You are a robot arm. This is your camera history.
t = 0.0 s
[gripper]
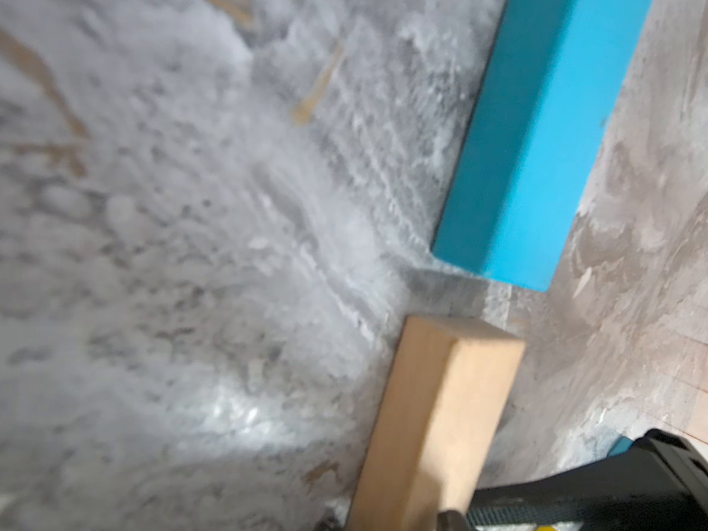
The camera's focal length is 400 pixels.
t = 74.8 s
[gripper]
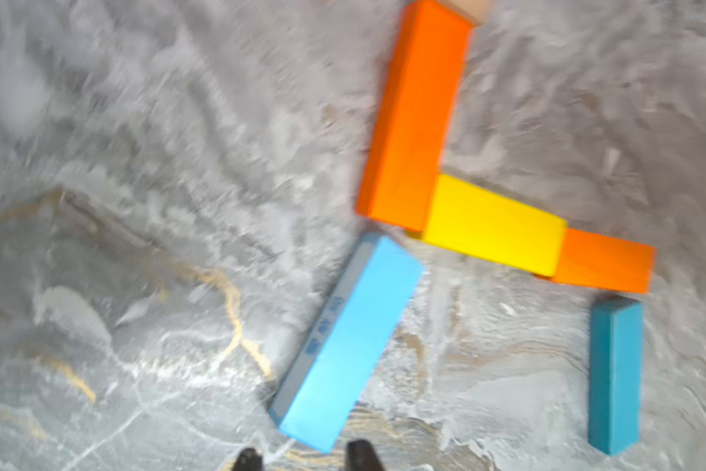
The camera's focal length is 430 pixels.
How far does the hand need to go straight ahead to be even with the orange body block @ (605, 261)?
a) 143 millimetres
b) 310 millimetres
a)
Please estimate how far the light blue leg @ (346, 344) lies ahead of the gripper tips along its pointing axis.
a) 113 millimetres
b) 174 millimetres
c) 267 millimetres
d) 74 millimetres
d)
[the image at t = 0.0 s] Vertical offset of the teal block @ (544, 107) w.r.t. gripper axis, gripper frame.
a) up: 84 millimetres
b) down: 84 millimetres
a)
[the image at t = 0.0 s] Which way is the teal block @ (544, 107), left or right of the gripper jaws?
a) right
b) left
a)
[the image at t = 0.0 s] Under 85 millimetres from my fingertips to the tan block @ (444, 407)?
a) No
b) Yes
b)
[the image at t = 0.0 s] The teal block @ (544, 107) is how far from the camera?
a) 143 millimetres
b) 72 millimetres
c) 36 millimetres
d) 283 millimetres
b)
